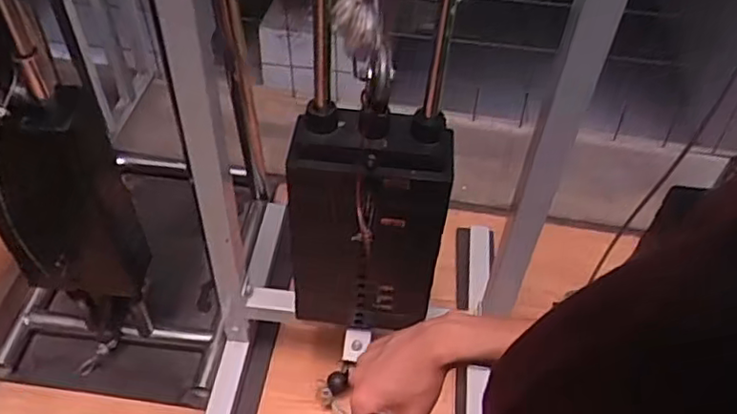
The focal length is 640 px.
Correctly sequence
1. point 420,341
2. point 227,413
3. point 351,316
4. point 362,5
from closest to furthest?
point 420,341 → point 362,5 → point 351,316 → point 227,413

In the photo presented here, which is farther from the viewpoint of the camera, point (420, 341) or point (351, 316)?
point (351, 316)

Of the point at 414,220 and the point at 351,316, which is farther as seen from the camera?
the point at 351,316

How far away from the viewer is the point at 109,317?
1.416m

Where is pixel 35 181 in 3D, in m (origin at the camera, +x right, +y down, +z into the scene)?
(-0.516, -0.039, 0.995)

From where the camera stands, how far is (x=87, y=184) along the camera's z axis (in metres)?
1.087

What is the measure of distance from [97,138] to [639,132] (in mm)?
1599

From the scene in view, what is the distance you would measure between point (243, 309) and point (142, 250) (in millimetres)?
240

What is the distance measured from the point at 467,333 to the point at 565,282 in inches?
49.18

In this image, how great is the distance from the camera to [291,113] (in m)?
2.083

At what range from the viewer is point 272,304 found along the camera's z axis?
1343 mm

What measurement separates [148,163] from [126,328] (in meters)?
0.514

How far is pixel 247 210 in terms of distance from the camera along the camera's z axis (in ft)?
5.710

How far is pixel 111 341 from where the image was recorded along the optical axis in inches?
54.21

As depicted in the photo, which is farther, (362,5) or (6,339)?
(6,339)

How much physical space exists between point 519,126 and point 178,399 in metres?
1.282

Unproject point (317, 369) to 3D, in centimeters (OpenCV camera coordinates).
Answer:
(-12.1, 38.7, 152.6)

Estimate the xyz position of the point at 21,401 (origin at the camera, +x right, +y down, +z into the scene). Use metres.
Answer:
(-0.727, 0.407, 1.345)

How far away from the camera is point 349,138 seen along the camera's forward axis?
3.128 feet

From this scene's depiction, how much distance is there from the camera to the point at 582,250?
1.756 meters

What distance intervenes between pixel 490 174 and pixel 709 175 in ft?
2.438

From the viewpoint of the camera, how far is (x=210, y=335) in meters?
1.445

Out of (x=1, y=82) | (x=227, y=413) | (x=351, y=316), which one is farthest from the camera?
(x=227, y=413)
